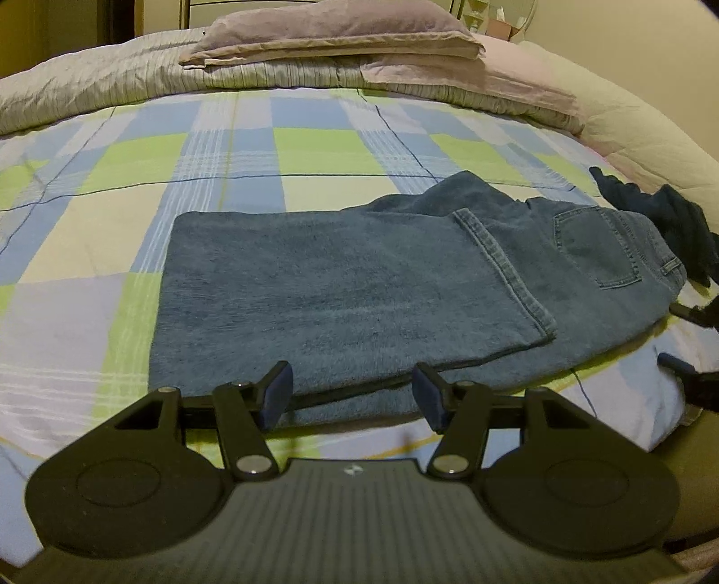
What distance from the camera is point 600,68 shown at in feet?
2.75

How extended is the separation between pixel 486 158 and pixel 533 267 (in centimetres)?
34.4

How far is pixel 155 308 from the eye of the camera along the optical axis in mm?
229

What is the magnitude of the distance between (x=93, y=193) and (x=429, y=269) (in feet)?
1.36

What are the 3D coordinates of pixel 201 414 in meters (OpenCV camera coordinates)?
(-0.044, 0.036, 0.087)

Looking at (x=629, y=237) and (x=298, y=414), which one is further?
(x=629, y=237)

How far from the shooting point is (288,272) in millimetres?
258

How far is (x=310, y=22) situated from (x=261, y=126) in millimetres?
373

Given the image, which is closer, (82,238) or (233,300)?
(233,300)

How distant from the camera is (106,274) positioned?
0.24m

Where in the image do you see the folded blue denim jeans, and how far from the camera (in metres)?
[341, 288], 0.254 metres

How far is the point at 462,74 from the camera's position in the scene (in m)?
0.72

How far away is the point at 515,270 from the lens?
29.9 centimetres

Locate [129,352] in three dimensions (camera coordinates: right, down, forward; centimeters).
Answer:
(-15.8, 4.3, 19.9)

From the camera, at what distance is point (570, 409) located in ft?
0.24

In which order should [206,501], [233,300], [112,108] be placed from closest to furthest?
1. [206,501]
2. [233,300]
3. [112,108]

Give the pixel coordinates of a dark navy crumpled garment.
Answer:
[664,225]

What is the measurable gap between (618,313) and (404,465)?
34.5 cm

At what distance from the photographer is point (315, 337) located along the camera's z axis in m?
0.22
